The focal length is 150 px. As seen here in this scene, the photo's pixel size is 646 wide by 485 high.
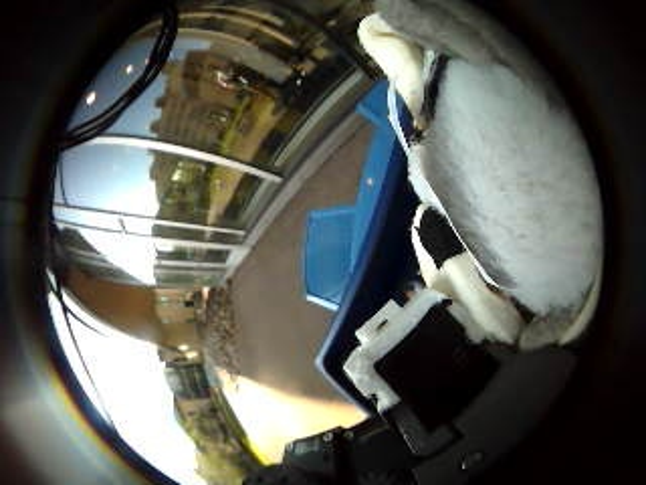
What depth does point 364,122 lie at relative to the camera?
1089mm

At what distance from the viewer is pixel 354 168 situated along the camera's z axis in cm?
120.1

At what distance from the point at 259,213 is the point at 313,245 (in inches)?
56.23

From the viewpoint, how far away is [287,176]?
4.931ft

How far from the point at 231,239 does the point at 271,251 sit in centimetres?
94.3

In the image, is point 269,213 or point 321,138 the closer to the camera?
point 321,138

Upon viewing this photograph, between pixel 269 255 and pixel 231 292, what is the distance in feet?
8.086

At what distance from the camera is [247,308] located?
2.644 meters

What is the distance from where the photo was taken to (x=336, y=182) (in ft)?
4.364

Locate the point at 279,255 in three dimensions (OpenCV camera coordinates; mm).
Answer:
(-544, 219, 1930)

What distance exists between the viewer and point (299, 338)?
58.73 inches

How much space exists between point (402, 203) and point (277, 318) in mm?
2122

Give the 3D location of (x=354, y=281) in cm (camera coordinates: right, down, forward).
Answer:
(2.9, 3.9, 13.3)

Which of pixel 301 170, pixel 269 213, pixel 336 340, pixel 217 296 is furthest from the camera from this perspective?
pixel 217 296

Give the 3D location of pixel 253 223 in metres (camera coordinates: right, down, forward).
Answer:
(-0.976, -0.218, 2.074)

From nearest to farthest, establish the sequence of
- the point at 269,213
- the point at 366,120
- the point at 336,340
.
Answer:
the point at 336,340 < the point at 366,120 < the point at 269,213

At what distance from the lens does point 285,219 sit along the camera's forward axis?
75.00 inches

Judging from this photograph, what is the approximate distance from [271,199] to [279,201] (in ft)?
0.324

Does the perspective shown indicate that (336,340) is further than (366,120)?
No

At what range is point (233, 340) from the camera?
324.8cm

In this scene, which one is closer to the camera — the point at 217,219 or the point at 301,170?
the point at 301,170

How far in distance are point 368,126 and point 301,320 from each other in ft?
6.499

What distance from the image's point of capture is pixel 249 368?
2525 millimetres
